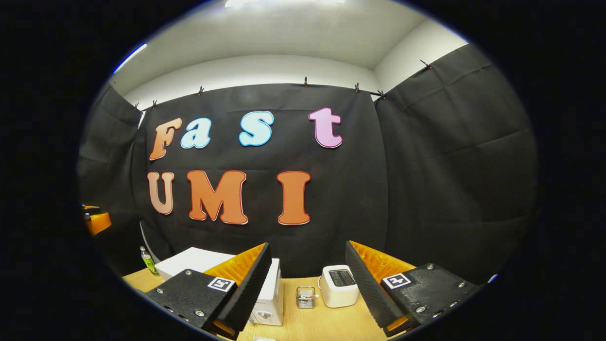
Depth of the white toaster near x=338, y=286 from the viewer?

392 mm

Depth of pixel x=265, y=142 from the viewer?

807 mm

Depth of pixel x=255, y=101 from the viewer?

842 mm

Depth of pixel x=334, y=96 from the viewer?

920 mm

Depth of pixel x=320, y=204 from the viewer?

801 mm

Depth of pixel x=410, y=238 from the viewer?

652 mm

